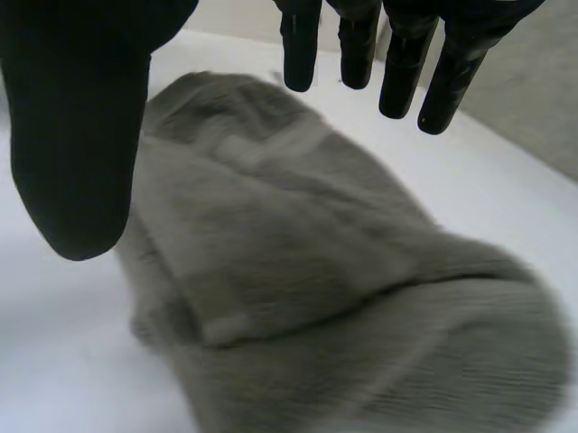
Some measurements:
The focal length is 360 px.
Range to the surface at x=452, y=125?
26.6 inches
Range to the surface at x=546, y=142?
24.3 inches
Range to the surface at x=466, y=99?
28.5 inches
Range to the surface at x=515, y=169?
23.2 inches
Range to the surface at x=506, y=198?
20.5 inches
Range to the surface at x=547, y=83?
23.9 inches
